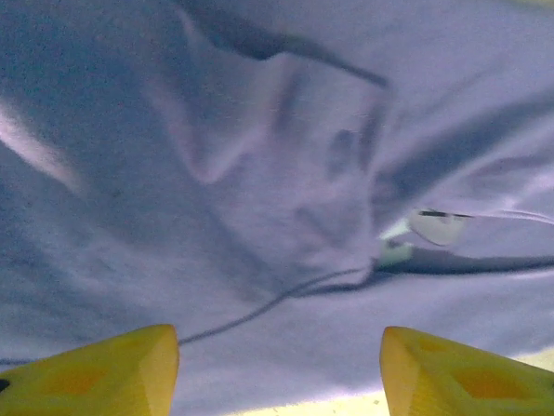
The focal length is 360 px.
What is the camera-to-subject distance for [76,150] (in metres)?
0.13

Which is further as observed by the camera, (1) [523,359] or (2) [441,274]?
(1) [523,359]

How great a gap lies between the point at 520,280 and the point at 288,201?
0.605ft

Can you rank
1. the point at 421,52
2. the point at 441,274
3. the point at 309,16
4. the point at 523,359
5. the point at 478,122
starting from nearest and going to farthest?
the point at 309,16
the point at 421,52
the point at 478,122
the point at 441,274
the point at 523,359

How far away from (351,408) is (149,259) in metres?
0.16

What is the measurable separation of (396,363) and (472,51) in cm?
15.7

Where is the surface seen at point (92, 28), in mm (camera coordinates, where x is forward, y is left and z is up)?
(117, 60, 58)

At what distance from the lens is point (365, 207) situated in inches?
7.00

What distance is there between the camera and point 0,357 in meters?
0.14

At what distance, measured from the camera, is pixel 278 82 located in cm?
14.4

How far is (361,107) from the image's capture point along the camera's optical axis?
0.526 feet

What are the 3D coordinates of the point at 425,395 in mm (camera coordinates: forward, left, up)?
(67, -28, -35)

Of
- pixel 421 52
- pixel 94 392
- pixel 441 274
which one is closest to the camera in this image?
pixel 94 392

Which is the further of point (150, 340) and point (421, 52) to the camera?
point (421, 52)

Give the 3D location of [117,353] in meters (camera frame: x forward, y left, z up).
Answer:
(0.074, 0.033, -0.030)

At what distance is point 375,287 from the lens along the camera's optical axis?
0.644 ft

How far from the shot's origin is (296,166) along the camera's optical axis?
158 millimetres

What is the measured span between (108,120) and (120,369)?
90 mm

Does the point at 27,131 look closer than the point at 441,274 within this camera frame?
Yes

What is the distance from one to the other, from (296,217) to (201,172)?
0.158 feet

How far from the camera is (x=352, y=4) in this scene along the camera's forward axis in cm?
14.5

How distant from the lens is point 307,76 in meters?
0.15

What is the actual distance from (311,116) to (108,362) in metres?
0.12
